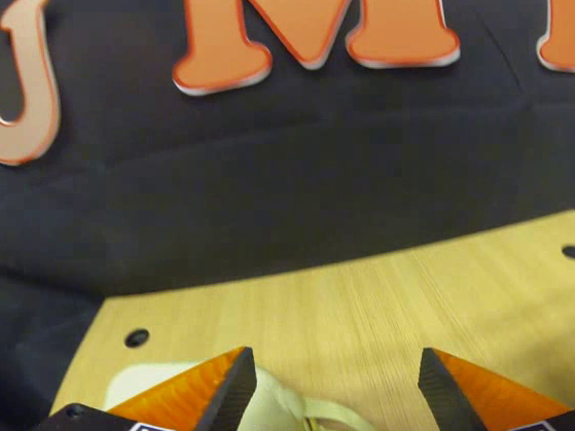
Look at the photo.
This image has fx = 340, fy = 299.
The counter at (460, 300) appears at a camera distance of 40 cm.
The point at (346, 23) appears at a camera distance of 32 cm.
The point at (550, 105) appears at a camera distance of 38 cm.
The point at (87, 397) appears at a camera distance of 41 cm.
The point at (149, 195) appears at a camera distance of 44 cm.
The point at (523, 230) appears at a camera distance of 52 cm.
